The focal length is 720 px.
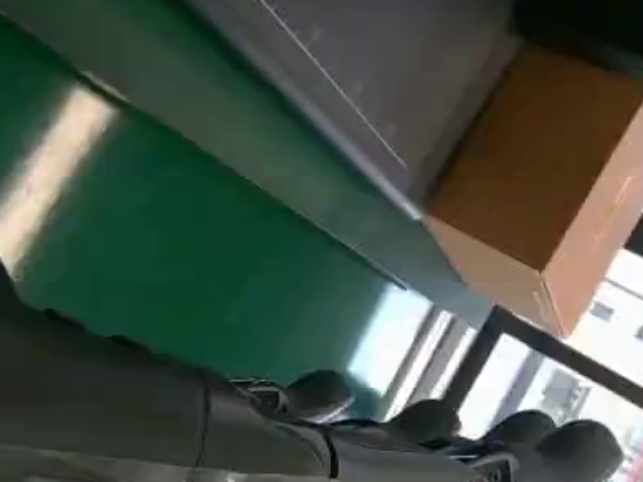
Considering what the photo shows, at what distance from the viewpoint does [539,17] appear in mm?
454

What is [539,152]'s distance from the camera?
1.604 feet

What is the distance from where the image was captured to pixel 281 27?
31.1 centimetres

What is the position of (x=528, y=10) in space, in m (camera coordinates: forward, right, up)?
(0.457, 0.137, 0.153)

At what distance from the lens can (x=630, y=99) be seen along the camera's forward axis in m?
0.48

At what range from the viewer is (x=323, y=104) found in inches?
14.11

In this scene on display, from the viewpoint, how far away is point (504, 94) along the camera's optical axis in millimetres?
497

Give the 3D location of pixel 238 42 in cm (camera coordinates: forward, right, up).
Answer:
(30.5, -3.3, 8.3)

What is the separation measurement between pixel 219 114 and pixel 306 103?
0.04 m

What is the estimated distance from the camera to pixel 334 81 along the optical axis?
0.35m

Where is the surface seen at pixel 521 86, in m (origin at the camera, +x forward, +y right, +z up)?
(0.496, 0.143, 0.111)

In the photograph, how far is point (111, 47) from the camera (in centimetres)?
29.3

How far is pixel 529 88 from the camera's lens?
494 mm
